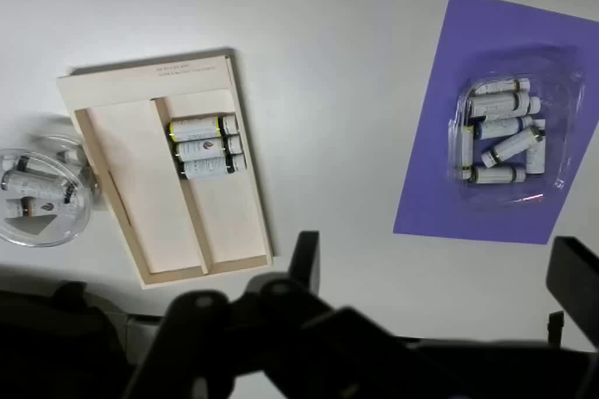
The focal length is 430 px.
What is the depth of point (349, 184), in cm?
58.9
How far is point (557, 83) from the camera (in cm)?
55.6
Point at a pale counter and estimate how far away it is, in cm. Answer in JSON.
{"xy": [343, 135], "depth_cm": 55.6}
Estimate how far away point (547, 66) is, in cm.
54.5
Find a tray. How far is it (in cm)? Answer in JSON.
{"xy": [139, 175], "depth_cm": 54.0}
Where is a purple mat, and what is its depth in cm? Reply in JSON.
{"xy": [424, 187], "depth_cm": 60.3}
